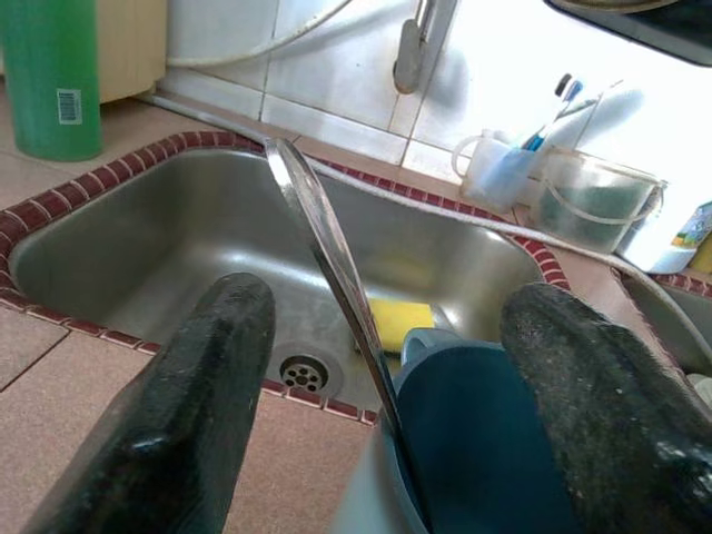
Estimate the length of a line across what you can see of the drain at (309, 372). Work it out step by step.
True size: about 5.1 cm
Edge pixels: (280, 366), (328, 377)
Size in the image = sqrt((328 - 280)^2 + (377 - 366)^2) = 49 px
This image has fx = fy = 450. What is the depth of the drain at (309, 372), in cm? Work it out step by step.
Distance = focal length * true size / size in the image = 450 * 5.1 / 49 = 46.8 cm
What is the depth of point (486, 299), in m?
0.521
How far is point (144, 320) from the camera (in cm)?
43.0
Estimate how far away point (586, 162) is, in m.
0.447
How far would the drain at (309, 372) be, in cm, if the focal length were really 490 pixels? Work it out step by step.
Distance = focal length * true size / size in the image = 490 * 5.1 / 49 = 51.0 cm
